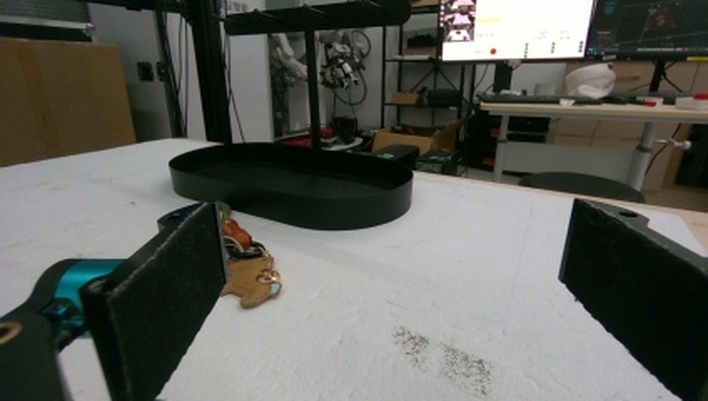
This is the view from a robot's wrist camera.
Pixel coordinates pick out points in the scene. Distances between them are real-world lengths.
<question>How far is point [495, 324] from point [126, 82]?</question>
<answer>approximately 2.33 m</answer>
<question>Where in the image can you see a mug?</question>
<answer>mug not visible</answer>
<question>Find the keychain. Give the pixel, then the depth in m.</question>
<answer>[251, 271], 0.24 m</answer>
